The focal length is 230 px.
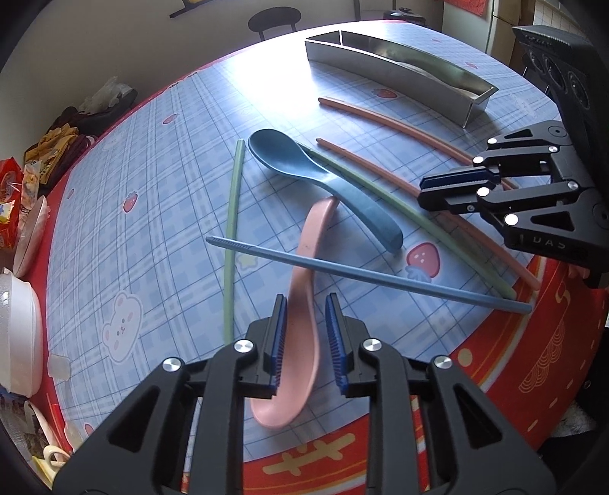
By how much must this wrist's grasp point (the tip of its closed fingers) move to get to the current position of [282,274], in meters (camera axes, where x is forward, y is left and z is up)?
(0.019, 0.014, 0.015)

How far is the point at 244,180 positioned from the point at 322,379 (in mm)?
162

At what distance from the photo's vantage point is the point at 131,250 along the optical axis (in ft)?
0.593

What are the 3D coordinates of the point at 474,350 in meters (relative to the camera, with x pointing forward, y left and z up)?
(0.108, -0.108, -0.067)

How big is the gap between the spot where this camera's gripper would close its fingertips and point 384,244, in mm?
61

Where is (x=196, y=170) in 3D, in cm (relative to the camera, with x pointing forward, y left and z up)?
(20.9, 10.8, 7.4)

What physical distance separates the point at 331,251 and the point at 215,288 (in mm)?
83

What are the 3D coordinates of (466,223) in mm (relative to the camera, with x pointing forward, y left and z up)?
(141, -118, 15)

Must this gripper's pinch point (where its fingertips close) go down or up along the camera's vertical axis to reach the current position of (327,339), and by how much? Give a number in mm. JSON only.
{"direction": "down", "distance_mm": 20}

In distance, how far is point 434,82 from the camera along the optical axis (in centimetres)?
17.1

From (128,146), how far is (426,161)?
0.418 metres

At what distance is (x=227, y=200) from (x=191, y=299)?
0.085 metres

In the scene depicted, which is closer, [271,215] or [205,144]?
[271,215]

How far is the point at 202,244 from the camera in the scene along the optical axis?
16.9 centimetres

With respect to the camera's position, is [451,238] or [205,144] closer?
[451,238]

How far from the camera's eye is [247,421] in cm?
11.1

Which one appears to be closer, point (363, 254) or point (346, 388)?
point (346, 388)

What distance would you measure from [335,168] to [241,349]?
0.504ft

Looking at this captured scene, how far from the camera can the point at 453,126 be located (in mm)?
190

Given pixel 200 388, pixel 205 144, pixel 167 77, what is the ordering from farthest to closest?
1. pixel 167 77
2. pixel 205 144
3. pixel 200 388

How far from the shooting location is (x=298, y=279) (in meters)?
0.131

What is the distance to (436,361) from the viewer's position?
63 mm

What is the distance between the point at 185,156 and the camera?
22.4 centimetres

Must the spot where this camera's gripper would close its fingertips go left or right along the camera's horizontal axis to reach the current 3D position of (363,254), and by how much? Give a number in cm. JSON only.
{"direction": "right", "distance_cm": 3.8}

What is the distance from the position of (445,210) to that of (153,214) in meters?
0.257

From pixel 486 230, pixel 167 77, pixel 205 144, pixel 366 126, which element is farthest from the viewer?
pixel 167 77

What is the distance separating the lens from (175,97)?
0.325m
